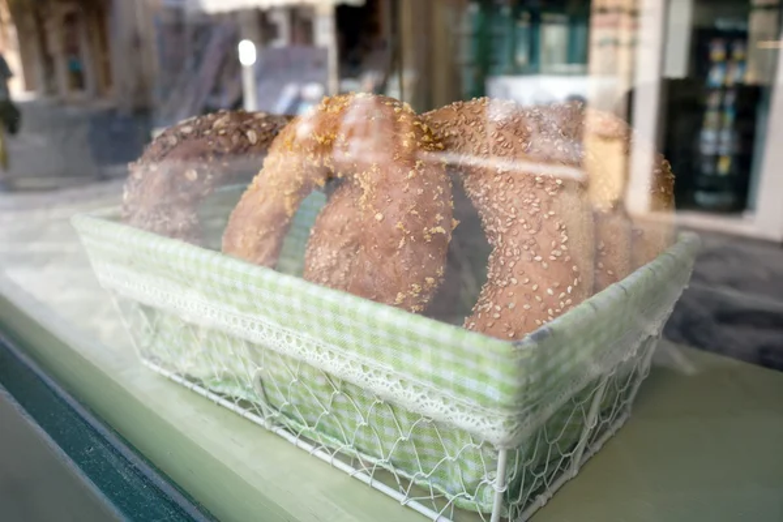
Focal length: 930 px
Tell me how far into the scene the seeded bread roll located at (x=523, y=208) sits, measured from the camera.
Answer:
The camera is 47.8 cm from the seeded bread roll located at (x=523, y=208).
